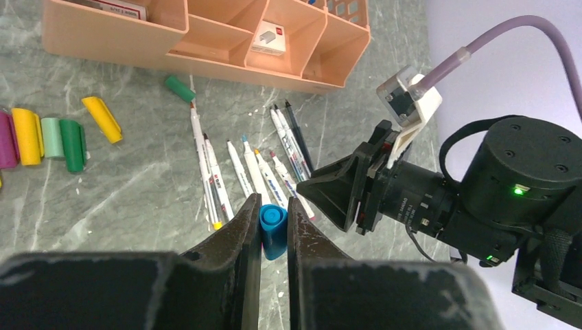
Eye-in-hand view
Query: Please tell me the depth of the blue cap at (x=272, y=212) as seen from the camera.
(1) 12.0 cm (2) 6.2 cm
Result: (1)
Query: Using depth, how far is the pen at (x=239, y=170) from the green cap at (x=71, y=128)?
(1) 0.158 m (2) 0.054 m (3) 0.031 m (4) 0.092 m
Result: (1)
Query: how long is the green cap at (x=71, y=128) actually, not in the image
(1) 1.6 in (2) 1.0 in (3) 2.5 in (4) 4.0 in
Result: (1)
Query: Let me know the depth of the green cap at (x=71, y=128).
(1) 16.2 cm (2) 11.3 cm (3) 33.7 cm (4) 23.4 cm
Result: (4)
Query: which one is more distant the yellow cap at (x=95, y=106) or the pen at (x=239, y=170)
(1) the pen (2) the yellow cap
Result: (1)
